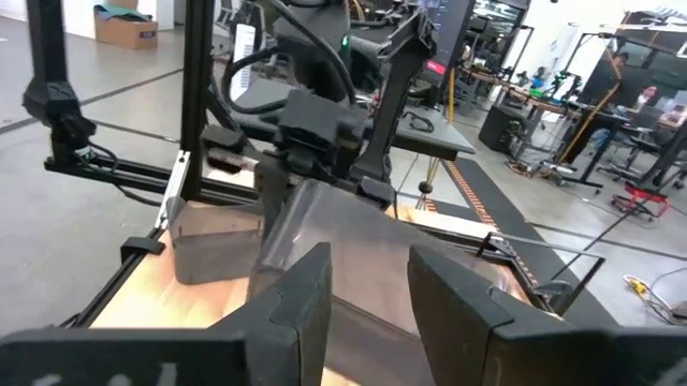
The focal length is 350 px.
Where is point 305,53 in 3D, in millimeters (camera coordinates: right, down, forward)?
(-30, -118, 289)

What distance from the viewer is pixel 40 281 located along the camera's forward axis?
1.390 metres

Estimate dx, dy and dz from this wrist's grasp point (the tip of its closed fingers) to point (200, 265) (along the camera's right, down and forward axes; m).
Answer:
(-0.221, 0.086, 0.406)

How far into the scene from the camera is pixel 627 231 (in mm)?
3222

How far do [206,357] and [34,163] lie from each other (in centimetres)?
272.2

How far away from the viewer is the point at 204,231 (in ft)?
1.993

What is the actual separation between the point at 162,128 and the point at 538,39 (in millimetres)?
4770

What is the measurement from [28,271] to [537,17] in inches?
225.83

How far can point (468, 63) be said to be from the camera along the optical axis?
15.660 feet

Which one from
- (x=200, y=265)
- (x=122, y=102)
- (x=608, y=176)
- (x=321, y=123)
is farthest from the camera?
(x=608, y=176)

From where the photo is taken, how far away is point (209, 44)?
573 mm

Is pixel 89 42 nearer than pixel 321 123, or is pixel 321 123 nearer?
pixel 321 123

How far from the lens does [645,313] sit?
2143 millimetres

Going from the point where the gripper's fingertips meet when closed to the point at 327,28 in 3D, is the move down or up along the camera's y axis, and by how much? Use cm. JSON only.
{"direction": "up", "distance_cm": 16.1}

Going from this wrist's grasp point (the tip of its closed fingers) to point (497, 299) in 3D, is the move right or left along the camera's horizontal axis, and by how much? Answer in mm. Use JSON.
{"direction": "right", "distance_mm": 20}

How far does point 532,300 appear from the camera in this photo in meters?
0.683

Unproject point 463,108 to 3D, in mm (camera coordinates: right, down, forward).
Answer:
(1836, -1303, 5232)

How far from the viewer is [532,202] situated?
3262mm

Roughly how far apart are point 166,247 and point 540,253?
254.8cm

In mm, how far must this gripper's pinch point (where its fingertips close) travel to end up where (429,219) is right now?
784

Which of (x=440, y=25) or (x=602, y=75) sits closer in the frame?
(x=440, y=25)

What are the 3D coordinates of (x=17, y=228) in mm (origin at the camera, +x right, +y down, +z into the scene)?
(-1502, 157, 1597)

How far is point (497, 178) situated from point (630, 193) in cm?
149.4

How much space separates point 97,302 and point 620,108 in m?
4.462

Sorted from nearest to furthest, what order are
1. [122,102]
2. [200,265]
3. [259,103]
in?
[200,265]
[259,103]
[122,102]

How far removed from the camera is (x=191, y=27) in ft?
1.811

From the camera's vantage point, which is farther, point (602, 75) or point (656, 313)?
point (602, 75)
